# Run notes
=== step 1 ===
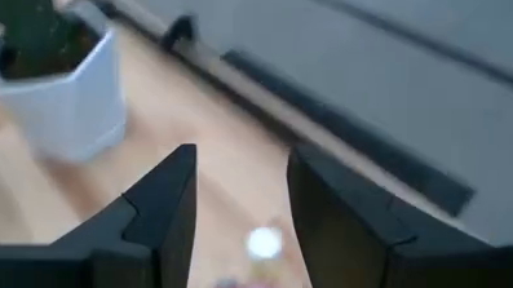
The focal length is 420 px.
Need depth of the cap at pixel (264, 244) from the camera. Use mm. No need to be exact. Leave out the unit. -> 348
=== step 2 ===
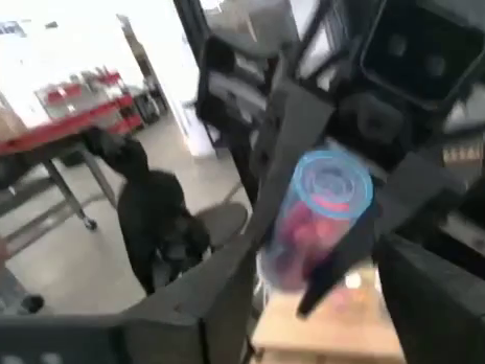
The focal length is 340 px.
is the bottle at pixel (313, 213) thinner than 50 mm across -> yes
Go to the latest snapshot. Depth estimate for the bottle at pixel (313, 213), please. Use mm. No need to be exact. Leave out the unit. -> 87
